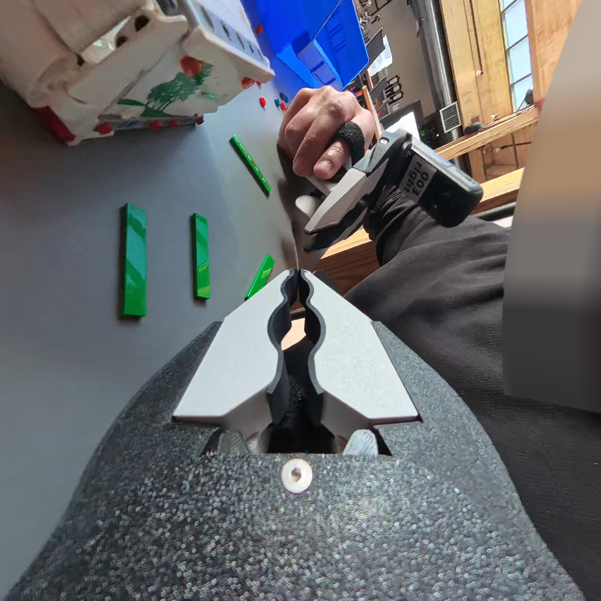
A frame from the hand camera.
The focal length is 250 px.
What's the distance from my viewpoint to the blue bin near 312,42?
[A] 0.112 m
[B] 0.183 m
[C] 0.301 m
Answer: C
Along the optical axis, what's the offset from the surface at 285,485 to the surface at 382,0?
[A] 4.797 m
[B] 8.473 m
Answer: A
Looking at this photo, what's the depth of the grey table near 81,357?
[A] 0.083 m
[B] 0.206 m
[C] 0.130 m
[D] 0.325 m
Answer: A
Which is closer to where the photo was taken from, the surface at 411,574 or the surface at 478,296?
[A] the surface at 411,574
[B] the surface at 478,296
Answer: A
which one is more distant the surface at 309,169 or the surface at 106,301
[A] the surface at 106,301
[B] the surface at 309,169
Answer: B
